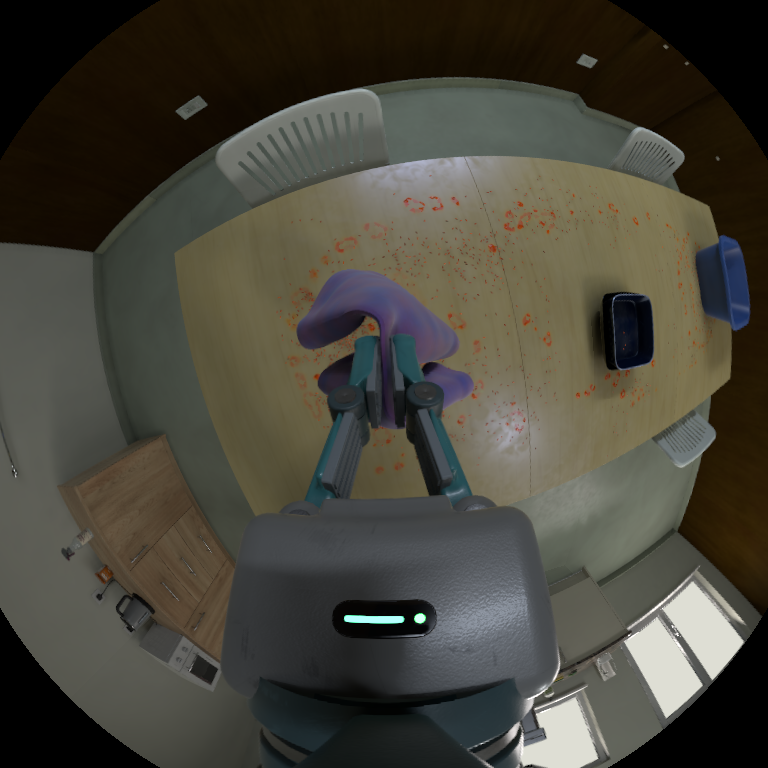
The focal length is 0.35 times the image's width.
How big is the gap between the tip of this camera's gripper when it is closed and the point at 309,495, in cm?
7.6

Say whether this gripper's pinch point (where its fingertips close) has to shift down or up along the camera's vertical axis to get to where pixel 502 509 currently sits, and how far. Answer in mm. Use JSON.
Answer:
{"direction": "down", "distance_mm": 36}

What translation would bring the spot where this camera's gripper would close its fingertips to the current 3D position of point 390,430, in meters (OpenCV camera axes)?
(0.012, 0.100, 0.389)

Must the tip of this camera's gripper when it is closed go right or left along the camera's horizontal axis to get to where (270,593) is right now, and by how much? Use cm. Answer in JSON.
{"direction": "left", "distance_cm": 2.4}

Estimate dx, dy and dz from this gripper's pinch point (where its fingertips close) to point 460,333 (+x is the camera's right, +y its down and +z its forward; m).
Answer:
(0.143, -0.087, 0.347)

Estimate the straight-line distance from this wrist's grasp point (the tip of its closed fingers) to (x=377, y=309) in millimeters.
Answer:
31

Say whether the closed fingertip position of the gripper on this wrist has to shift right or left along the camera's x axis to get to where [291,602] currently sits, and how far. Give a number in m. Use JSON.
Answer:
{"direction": "left", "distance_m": 0.019}

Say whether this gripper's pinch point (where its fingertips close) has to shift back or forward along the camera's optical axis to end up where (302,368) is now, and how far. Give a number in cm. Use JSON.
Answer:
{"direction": "forward", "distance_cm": 36.7}

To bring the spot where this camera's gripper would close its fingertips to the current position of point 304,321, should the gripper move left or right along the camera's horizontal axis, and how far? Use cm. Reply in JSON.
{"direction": "left", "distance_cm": 6.6}

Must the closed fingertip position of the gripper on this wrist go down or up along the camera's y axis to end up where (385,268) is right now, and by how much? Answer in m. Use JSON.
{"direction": "up", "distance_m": 0.204}

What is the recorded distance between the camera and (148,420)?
1.361 meters

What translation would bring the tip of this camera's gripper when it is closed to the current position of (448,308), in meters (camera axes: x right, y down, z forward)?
(0.119, -0.133, 0.338)

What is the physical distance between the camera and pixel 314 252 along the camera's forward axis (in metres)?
0.457

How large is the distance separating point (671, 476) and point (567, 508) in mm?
1527

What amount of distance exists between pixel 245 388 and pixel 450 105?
1.825 metres

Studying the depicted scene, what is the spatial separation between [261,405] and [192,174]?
1.758m

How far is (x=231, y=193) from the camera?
1.066 meters

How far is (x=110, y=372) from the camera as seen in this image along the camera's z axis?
4.073ft

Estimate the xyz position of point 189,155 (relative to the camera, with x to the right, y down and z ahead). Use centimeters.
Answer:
(-115.5, -135.7, 86.3)

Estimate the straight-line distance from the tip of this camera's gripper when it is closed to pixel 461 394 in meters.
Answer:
0.089
